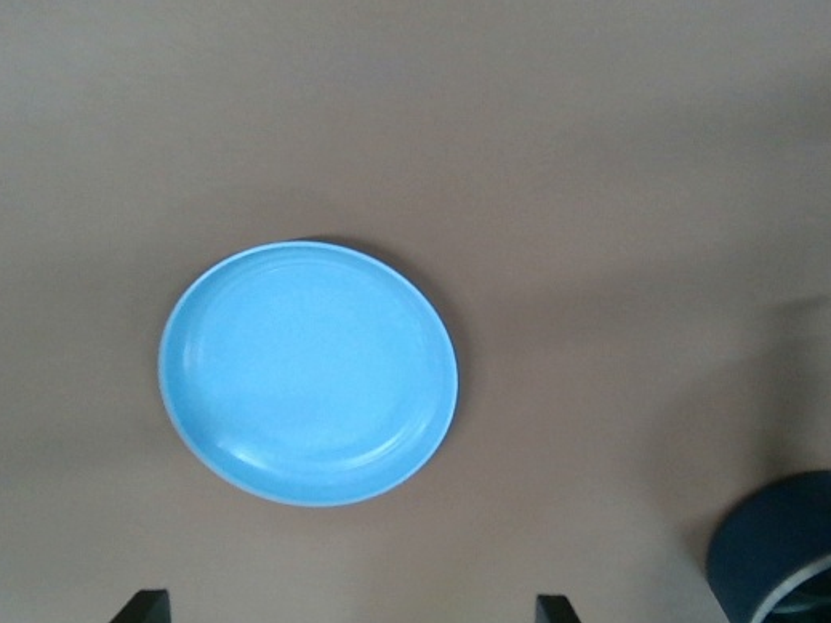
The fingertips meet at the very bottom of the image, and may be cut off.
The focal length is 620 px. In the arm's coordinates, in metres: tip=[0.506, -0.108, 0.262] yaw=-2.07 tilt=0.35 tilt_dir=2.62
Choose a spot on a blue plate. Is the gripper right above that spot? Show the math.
Blue plate: at (308, 364)
Going straight down, the gripper lands at: (379, 295)
Offset right in the image: about -0.050 m
Offset up in the image: about -0.049 m
Image right, in the arm's axes = (cos(yaw), sin(yaw)) = (cos(-2.07), sin(-2.07)) = (-0.479, -0.878)
Image up, in the arm's axes = (-sin(yaw), cos(yaw)) = (0.878, -0.479)
Move = offset right * image right + offset up * image up = -0.050 * (-0.479, -0.878) + (-0.049) * (0.878, -0.479) = (-0.019, 0.067) m
New position = tip + move = (0.506, -0.108) + (-0.019, 0.067) = (0.487, -0.041) m
Distance to move = sqrt((-0.019)^2 + 0.067^2) = 0.070 m
Lined up (within 0.02 m)? 0.070 >= 0.02, so no
